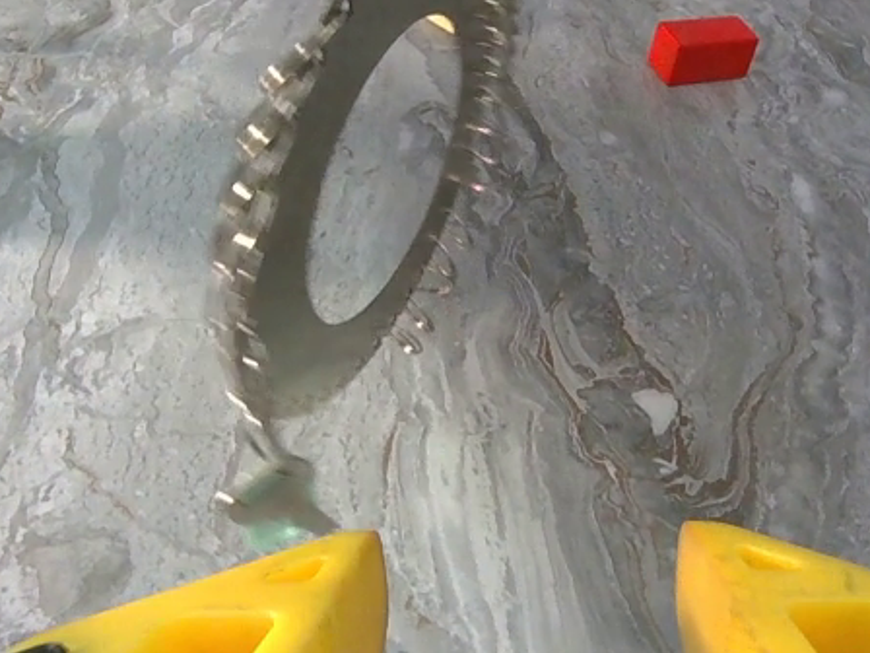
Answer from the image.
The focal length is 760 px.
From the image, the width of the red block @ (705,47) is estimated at 0.039 m.
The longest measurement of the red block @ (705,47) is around 0.067 m.
